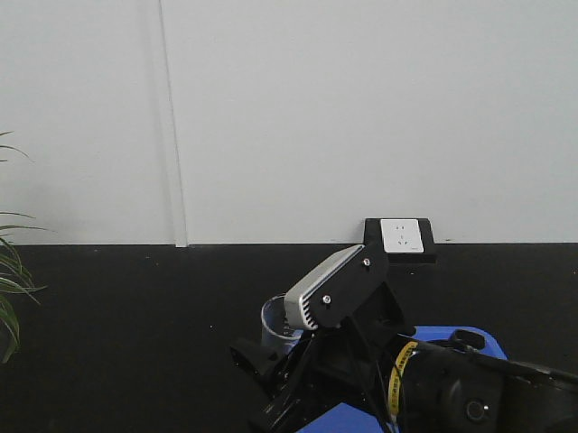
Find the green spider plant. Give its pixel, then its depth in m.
(13, 284), 0.866 m
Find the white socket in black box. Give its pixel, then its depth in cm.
(391, 240), 99.1 cm
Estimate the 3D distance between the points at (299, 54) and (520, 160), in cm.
54.1
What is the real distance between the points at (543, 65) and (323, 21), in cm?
45.6
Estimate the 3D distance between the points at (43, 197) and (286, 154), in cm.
56.5
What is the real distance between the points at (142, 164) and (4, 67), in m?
0.318
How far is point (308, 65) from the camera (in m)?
0.899
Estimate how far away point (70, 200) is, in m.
1.027
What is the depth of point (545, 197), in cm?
102.5
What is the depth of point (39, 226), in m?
1.049
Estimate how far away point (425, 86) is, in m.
0.920
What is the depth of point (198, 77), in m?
0.904
